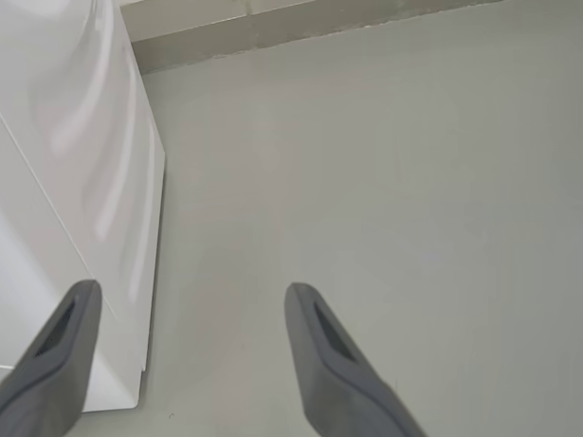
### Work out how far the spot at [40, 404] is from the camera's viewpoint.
0.065 meters

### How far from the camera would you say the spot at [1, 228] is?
0.236 meters

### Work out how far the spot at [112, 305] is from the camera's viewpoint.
0.373 meters

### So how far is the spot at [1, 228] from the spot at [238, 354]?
0.295 meters

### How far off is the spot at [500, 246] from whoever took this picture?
0.555 meters

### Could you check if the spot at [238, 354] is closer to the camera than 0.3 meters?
No

